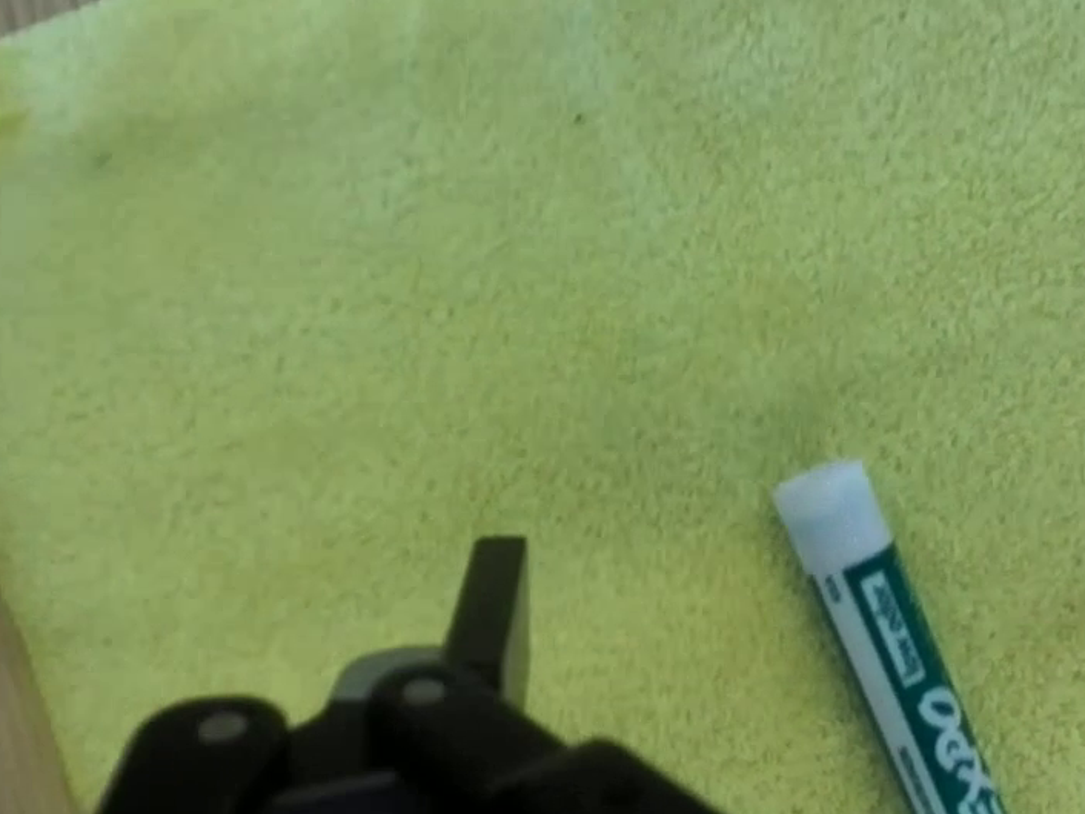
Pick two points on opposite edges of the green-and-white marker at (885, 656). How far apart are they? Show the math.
True size ≈ 1.5 cm
Opposite edges: (853, 670), (930, 637)
Size in the image = √((930 - 853)² + (670 - 637)²) = 84 px
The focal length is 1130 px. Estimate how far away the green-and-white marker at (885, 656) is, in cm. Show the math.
Depth = focal length · true size / size in the image = 1130 · 1.5 / 84 = 20.2 cm
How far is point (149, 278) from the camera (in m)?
0.216
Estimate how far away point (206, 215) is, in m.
0.216
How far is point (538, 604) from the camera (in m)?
0.223
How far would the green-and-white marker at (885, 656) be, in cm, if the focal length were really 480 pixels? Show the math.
Depth = focal length · true size / size in the image = 480 · 1.5 / 84 = 8.6 cm
